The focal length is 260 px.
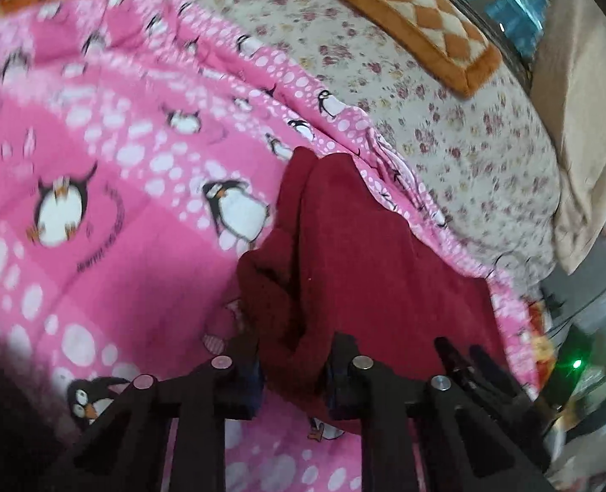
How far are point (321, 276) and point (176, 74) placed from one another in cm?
32.1

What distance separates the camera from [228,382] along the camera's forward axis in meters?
0.07

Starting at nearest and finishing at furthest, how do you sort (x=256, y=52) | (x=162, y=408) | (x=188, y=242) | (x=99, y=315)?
1. (x=162, y=408)
2. (x=99, y=315)
3. (x=188, y=242)
4. (x=256, y=52)

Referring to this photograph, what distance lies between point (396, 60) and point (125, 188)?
1.822 ft

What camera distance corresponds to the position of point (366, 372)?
0.238ft

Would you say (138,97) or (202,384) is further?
(138,97)

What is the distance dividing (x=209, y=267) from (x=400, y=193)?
16.62 inches

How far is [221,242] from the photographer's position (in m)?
0.14

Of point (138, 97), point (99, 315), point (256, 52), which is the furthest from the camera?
point (256, 52)

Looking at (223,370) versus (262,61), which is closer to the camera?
(223,370)

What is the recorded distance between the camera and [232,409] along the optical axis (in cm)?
6.1

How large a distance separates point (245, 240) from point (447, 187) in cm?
50.0

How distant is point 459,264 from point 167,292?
1.929ft

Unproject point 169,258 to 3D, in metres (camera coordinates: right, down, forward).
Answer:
(-0.068, 0.006, 0.120)

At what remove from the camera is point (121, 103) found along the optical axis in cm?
15.5

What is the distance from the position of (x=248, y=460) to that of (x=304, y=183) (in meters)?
0.19

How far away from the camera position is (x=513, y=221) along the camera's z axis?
1.812ft

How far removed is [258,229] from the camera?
0.17 meters

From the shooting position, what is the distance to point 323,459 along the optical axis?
0.11 m

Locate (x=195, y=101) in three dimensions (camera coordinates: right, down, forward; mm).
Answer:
(-116, -159, 233)

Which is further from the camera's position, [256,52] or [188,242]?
[256,52]

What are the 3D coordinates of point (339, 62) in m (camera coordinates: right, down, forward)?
(0.075, -0.359, 0.409)

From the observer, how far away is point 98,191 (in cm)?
11.1
